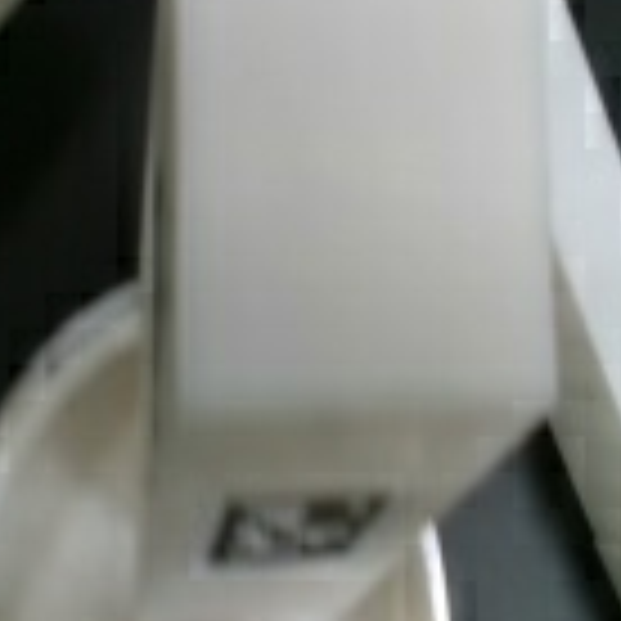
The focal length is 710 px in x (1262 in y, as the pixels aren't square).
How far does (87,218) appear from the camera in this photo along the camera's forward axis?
14.8cm

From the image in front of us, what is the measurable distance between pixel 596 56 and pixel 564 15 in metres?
0.048

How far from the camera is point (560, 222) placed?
154 millimetres

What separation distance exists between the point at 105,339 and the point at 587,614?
138 mm

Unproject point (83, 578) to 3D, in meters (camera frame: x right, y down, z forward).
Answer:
(-0.048, 0.032, 0.148)

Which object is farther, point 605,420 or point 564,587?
point 564,587

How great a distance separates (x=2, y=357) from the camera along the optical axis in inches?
5.63

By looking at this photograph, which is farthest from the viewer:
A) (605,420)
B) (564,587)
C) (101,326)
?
(564,587)

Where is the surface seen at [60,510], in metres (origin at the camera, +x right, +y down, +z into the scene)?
(-0.051, 0.023, 0.145)

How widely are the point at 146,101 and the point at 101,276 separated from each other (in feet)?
0.076

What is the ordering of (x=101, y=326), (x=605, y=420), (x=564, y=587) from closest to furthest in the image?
(x=101, y=326) → (x=605, y=420) → (x=564, y=587)

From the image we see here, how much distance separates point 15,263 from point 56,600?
0.131 feet

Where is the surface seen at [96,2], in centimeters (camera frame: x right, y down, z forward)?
(-4.4, -3.6, 14.8)

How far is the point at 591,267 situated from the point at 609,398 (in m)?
0.019

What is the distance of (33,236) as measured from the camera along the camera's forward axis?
0.475 ft

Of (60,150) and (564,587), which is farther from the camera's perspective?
(564,587)

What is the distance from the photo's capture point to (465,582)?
18.4 centimetres

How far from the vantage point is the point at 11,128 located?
0.469 feet

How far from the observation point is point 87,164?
0.148 metres

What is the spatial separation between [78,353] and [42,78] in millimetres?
33

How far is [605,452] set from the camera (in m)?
0.174

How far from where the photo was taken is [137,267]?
152mm
